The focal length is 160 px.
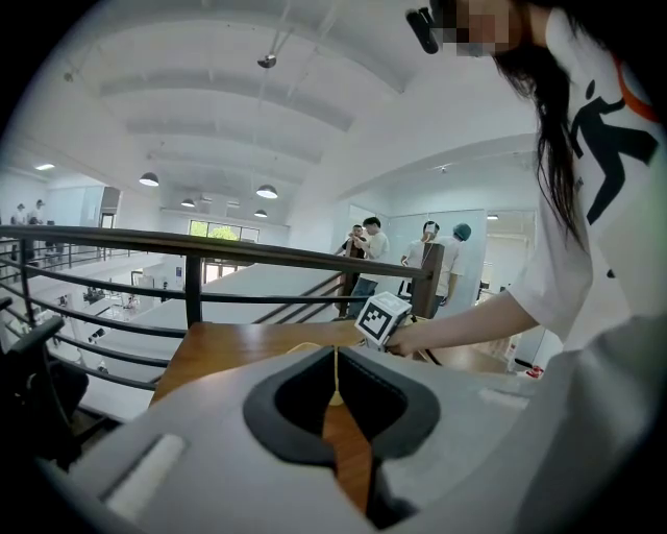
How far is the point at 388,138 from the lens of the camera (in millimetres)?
1651

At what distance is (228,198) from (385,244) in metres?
5.583

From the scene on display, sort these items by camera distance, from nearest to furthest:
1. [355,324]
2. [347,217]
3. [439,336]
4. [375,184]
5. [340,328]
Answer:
[439,336]
[355,324]
[340,328]
[375,184]
[347,217]

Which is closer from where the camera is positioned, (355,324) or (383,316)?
(383,316)

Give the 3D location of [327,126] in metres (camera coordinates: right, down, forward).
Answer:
(-0.137, -2.750, 2.462)

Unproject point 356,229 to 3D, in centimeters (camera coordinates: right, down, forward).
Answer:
(35.0, -59.6, 243.3)

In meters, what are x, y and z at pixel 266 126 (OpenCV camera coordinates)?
(-1.388, -2.860, 2.404)

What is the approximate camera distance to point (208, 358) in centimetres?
28.5

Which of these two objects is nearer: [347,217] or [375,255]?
[375,255]

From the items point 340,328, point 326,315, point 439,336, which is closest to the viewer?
point 439,336

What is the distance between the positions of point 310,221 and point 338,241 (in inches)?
47.33

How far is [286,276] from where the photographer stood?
2087mm

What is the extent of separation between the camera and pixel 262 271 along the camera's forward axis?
6.349 feet

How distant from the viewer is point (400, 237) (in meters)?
3.673

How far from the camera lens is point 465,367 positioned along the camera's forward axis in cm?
37.1

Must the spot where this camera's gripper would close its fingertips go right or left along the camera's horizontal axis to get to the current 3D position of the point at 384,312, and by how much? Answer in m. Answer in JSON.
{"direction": "right", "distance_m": 0.077}

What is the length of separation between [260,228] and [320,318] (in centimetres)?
464.4

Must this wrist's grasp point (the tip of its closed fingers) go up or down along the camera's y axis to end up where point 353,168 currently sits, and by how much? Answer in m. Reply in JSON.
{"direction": "up", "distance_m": 1.666}

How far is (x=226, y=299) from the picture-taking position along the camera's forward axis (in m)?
0.561

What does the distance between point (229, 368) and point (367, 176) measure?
239.6 cm

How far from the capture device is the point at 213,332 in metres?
0.391

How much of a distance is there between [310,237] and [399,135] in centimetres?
302.0

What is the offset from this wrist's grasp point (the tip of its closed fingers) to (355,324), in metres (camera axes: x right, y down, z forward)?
(0.033, 0.057, 0.183)

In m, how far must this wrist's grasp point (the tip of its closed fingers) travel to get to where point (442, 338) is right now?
0.223

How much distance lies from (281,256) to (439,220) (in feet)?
11.021

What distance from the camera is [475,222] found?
7.178ft

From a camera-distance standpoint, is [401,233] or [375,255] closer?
[375,255]
